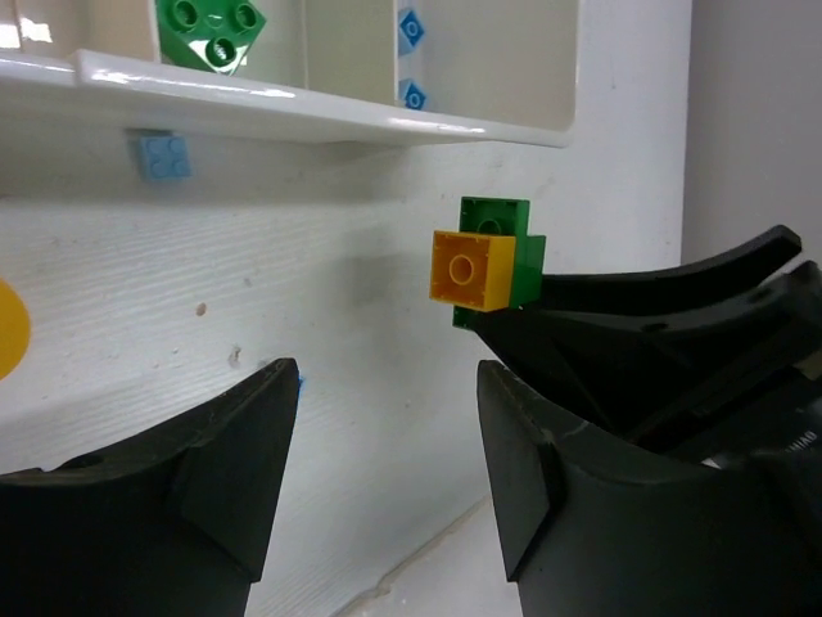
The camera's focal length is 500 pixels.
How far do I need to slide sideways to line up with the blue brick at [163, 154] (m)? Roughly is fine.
Estimate: 0.09 meters to the left.
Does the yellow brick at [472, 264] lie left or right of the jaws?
Right, judging by the image.
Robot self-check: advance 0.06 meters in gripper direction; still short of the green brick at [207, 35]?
yes
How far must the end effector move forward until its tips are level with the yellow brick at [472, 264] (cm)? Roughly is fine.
Approximately 7 centimeters.
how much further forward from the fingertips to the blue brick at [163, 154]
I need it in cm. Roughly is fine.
About 9 centimeters, forward only.
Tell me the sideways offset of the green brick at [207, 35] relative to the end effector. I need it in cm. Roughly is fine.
It comes to 7 centimeters to the left.
